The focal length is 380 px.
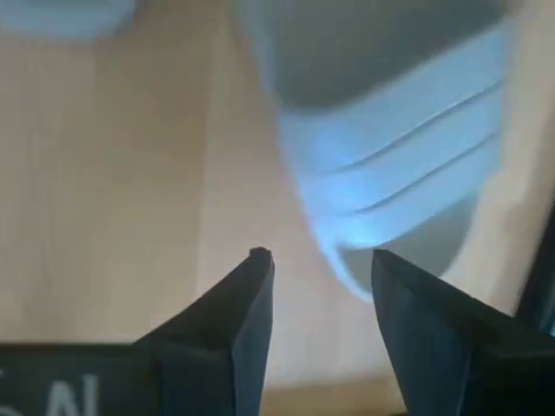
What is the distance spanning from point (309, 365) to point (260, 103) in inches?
6.64

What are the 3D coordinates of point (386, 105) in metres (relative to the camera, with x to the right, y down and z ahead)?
(0.055, -0.052, 0.191)

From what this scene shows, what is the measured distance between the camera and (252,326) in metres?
0.079

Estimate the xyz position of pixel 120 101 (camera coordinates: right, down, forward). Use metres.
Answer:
(-0.067, -0.045, 0.160)

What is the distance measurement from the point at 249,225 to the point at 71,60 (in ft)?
0.353

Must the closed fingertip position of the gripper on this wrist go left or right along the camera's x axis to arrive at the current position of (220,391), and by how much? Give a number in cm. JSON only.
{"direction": "left", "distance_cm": 2.0}

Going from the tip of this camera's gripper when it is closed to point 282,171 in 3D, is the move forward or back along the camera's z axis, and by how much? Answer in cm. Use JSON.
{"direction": "forward", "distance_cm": 8.5}

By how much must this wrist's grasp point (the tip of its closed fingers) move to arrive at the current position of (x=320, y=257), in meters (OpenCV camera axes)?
(0.014, 0.010, 0.109)

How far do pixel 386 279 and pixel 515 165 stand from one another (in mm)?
204

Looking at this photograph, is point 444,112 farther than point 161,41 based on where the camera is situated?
Yes

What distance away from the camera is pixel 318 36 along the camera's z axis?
176 millimetres

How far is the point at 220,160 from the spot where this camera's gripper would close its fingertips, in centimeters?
9.2

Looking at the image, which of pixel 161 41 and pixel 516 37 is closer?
pixel 161 41

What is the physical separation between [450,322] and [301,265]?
0.507ft

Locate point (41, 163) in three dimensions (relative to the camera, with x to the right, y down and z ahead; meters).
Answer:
(-0.100, -0.019, 0.158)

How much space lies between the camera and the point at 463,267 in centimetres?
25.8

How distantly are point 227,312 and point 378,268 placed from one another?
42 millimetres

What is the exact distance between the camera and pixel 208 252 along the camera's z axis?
0.196m

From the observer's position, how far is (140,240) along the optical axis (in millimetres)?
183

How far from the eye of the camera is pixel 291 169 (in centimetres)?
19.4

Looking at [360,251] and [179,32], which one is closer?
[179,32]

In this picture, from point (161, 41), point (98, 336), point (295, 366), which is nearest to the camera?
point (161, 41)

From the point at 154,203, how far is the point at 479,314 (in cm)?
14.8

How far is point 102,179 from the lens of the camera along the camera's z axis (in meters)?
0.168

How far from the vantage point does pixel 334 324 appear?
0.240 m

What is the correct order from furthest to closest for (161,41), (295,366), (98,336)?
1. (295,366)
2. (98,336)
3. (161,41)

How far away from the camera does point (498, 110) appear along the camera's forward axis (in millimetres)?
218
